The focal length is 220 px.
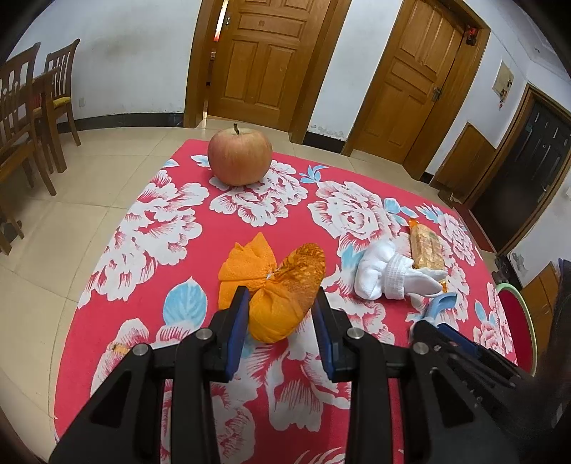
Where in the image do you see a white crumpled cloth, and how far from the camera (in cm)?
[389, 274], 16.2 cm

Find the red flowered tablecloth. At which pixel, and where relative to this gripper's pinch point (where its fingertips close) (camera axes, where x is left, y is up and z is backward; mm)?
(178, 213), offset (99, 56, -61)

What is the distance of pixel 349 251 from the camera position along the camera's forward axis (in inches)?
8.35

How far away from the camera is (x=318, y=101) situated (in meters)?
1.42

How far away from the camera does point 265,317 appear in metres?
0.10

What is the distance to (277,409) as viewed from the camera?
0.10m

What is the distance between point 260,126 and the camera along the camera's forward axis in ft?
5.73

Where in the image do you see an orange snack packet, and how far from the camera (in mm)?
(425, 250), 216 mm

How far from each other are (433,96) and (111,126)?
3054mm

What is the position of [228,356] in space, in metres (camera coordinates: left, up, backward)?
(0.019, -0.042, -0.066)

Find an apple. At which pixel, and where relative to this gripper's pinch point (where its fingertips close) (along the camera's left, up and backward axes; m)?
(240, 157), offset (0.041, 0.111, -0.070)

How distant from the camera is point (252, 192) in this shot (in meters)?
0.24

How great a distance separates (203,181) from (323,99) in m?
1.57

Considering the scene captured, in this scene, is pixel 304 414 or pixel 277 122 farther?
pixel 277 122

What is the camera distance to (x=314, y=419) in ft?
0.34

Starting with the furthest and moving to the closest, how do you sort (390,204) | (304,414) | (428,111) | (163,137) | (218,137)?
(428,111) > (163,137) > (390,204) > (218,137) > (304,414)

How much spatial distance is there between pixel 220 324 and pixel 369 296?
12.4 centimetres

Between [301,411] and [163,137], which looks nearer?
[301,411]

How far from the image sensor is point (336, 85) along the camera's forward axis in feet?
4.30

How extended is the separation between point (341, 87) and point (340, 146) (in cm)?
52.7

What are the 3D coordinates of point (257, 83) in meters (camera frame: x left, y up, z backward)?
(0.207, 1.269, -1.495)
